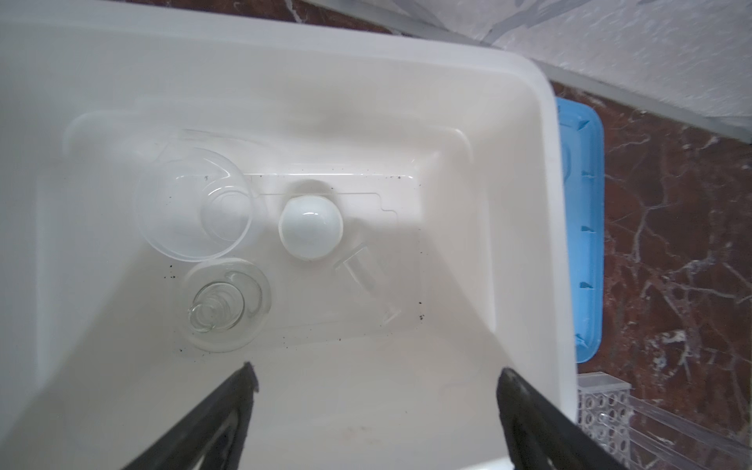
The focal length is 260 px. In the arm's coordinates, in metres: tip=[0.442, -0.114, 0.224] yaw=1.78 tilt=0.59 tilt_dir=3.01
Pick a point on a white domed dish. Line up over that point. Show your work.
White domed dish: pixel (311, 228)
Going straight down, the gripper lands at: (330, 298)
Offset right in the picture ~ -0.022 m
Offset up in the picture ~ 0.074 m
Picture right, in the arm's axes = (cos(yaw), sin(yaw)) = (cos(1.78), sin(1.78)) = (-0.208, 0.978)
Picture up, in the arm's axes = (-sin(yaw), cos(yaw)) = (-0.978, -0.208)
Move = offset right * picture right + offset up * picture up = -0.022 * (-0.208, 0.978) + 0.074 * (-0.978, -0.208) = (-0.068, -0.037) m
Target = tip + move = (0.442, -0.114) + (-0.068, -0.037) = (0.374, -0.151) m
Length of the move = sqrt((-0.068)**2 + (-0.037)**2) = 0.077 m
Lined up before moving (within 0.02 m)? 0.077 >= 0.02, so no
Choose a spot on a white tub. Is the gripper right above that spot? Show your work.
White tub: pixel (525, 203)
Going straight down, the gripper lands at: (330, 298)
Offset right in the picture ~ 0.123 m
Offset up in the picture ~ 0.077 m
Picture right, in the arm's axes = (cos(yaw), sin(yaw)) = (cos(1.78), sin(1.78)) = (-0.208, 0.978)
Picture up, in the arm's axes = (-sin(yaw), cos(yaw)) = (-0.978, -0.208)
Move = offset right * picture right + offset up * picture up = 0.123 * (-0.208, 0.978) + 0.077 * (-0.978, -0.208) = (-0.101, 0.104) m
Target = tip + move = (0.442, -0.114) + (-0.101, 0.104) = (0.341, -0.010) m
Length of the move = sqrt((-0.101)**2 + 0.104**2) = 0.145 m
Lined up (within 0.02 m)? 0.145 >= 0.02, so no
